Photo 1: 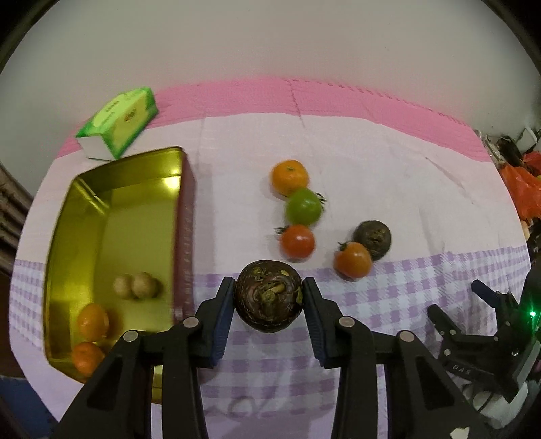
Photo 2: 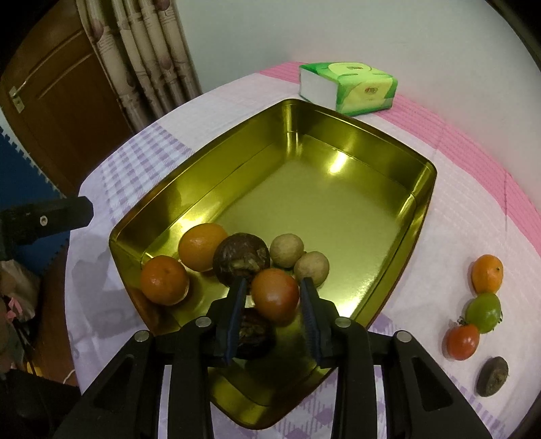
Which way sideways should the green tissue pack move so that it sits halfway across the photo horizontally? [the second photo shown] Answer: left
